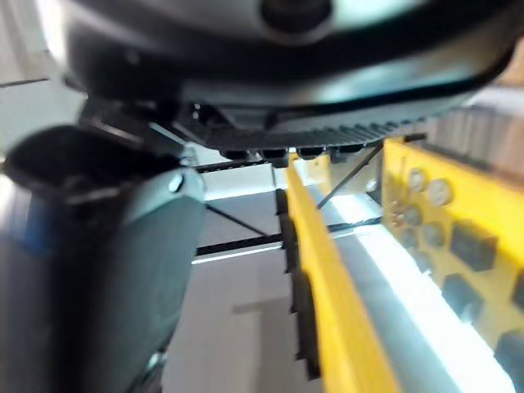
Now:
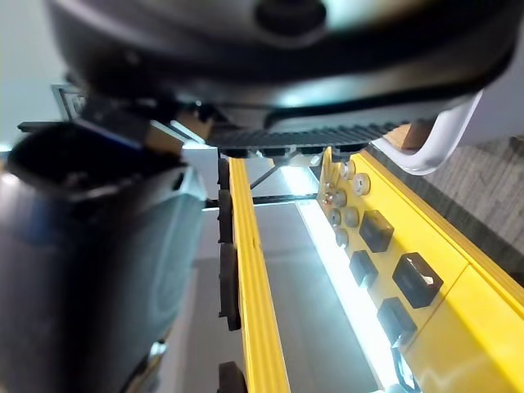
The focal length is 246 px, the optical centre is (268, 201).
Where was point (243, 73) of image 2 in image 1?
on the gripper
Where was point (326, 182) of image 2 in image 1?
[391, 200]
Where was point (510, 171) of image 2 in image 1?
out of view
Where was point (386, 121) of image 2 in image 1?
on the gripper
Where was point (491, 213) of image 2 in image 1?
out of view
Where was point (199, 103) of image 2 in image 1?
on the gripper
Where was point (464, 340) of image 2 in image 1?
out of view
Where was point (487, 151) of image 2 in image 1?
out of view
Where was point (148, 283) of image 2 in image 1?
on the gripper
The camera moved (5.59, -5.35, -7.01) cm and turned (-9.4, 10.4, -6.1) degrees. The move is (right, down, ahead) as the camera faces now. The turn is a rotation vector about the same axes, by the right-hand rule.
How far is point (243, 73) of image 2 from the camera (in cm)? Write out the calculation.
In image 1: it moves with the camera, so can't triangulate
Estimated depth ≈ 4.9 cm
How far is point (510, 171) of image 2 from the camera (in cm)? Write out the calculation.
In image 1: out of view, so can't triangulate
Estimated depth ≈ 66.3 cm
